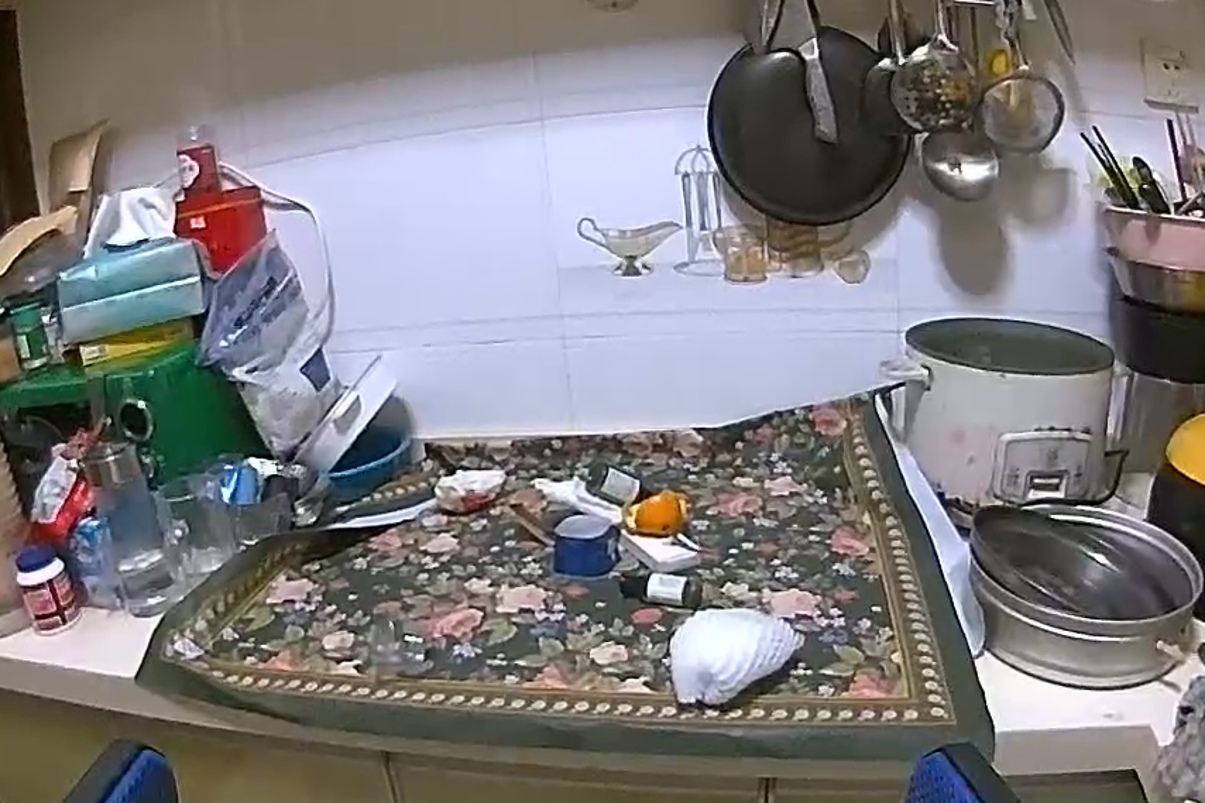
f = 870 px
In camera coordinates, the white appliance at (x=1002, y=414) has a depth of 29.6in.
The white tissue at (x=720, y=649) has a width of 3.7in.
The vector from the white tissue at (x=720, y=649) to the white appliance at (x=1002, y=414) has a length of 15.1in.
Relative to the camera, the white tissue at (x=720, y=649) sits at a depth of 24.7in.
